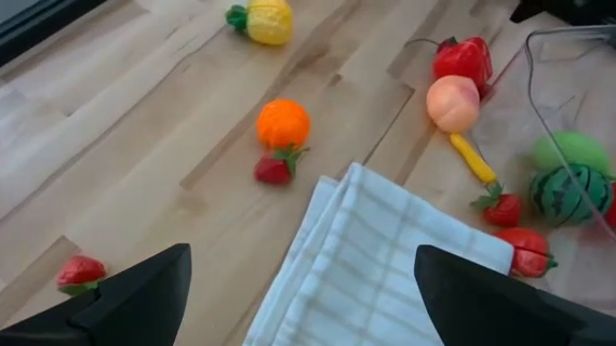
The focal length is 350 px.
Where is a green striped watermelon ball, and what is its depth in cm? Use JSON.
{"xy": [562, 205], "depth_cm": 33.0}
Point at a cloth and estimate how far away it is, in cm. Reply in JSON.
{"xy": [343, 334], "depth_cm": 26.7}
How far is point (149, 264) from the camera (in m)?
0.088
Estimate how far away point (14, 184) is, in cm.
30.9
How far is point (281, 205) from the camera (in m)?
0.332
